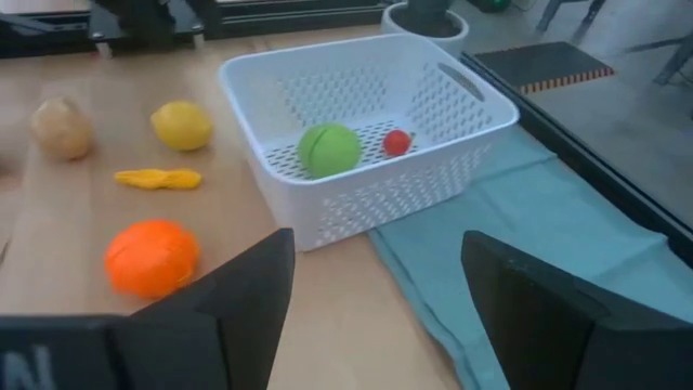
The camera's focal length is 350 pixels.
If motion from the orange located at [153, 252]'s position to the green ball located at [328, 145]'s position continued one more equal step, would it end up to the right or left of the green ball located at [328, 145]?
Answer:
right
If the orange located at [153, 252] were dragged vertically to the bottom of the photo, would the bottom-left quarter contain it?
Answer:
yes
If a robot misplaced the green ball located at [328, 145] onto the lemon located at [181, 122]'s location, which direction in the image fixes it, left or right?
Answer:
right
